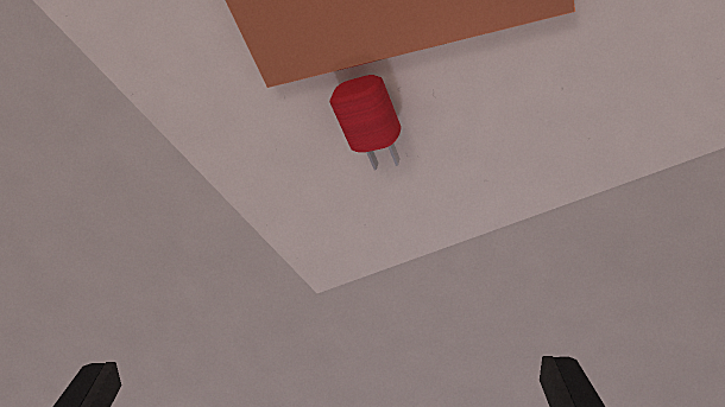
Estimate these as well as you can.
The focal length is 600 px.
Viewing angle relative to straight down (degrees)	41
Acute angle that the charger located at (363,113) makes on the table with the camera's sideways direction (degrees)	69
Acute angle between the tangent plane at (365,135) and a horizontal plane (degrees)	0
